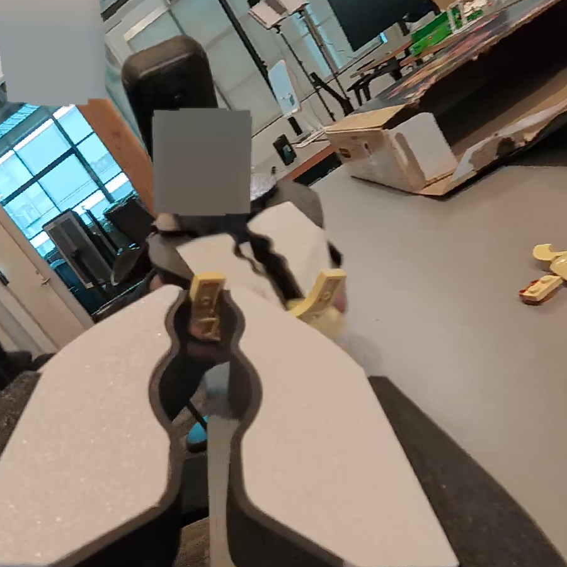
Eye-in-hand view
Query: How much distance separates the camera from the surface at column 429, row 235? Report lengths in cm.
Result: Close to 42.7 centimeters.
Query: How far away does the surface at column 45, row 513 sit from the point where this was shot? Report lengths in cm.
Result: Roughly 6.2 centimeters.
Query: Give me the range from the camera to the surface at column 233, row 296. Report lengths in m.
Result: Roughly 0.120 meters from the viewpoint.
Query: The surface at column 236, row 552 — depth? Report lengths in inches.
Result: Maybe 2.8 inches.
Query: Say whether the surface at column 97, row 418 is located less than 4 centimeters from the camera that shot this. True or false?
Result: False.
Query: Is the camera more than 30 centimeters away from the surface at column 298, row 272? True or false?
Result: False.
